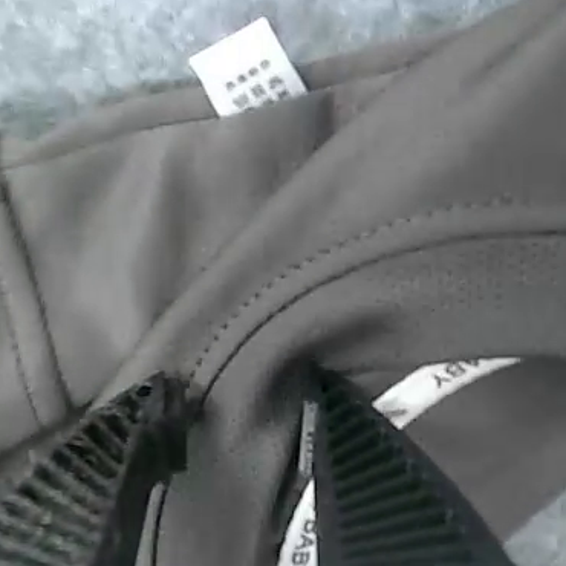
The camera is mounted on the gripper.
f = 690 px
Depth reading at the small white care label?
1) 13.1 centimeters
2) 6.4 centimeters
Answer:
1
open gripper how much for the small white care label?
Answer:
1.6 centimeters
